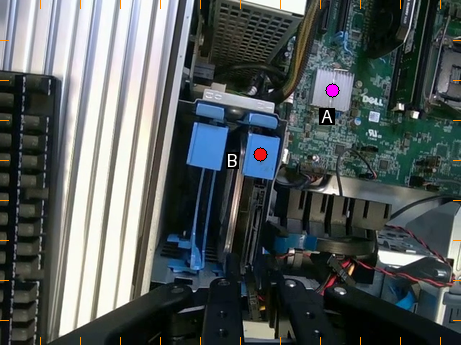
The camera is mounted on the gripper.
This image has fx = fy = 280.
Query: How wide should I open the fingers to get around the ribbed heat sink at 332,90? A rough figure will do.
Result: 0.04 meters
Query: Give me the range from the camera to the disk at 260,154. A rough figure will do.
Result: The depth is 0.18 meters.
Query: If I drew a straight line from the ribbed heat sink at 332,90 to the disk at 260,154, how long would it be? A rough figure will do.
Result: My estimate is 0.19 meters.
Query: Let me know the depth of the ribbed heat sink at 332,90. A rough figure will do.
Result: I'd say 0.31 meters.
